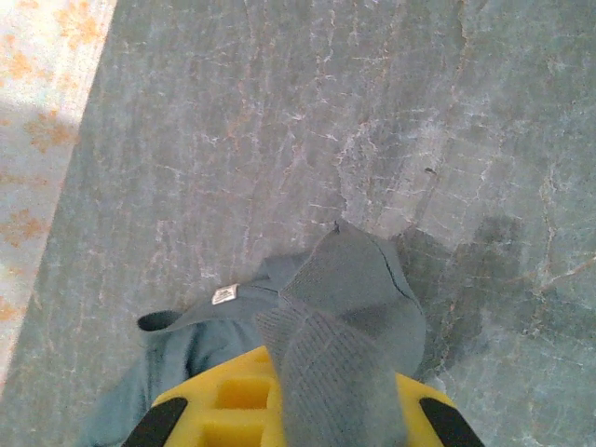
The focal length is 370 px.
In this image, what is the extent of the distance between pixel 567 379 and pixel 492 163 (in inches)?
6.07

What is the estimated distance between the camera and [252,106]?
368mm

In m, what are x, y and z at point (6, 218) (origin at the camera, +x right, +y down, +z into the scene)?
(-0.399, -0.003, 0.488)

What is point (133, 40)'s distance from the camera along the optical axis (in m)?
0.459

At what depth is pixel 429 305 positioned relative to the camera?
0.924 feet

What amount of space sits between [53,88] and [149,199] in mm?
203

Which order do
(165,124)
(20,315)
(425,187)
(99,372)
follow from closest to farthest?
(425,187), (165,124), (99,372), (20,315)

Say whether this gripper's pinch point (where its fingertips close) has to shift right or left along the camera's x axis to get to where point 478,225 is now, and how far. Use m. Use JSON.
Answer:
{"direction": "right", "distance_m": 0.130}

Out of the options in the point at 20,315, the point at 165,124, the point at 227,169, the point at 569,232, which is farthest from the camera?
the point at 20,315

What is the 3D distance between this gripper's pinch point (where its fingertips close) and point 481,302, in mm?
218

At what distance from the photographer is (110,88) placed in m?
0.477

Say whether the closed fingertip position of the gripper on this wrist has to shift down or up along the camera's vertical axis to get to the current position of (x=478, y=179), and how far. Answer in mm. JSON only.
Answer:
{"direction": "up", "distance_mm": 66}

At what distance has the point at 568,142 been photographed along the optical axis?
244 millimetres

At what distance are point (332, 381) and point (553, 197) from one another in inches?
9.82

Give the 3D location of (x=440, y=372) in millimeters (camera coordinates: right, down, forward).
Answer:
(106, 117, 276)

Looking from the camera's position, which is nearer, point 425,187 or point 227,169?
point 425,187

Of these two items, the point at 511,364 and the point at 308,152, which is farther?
the point at 308,152

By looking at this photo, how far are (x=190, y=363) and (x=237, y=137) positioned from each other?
0.235 metres

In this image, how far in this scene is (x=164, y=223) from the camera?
1.382 feet

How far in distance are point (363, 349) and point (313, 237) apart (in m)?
0.261

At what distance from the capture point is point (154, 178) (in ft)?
1.418

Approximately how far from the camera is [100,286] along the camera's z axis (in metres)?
0.474

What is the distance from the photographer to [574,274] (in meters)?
0.240

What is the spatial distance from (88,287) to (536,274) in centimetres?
51.0

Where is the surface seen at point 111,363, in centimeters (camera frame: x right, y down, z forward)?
(-24.2, 18.2, 45.9)

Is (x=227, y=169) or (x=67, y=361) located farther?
(x=67, y=361)

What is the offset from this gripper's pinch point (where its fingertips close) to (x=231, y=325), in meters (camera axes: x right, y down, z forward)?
(-0.067, 0.065, 0.252)
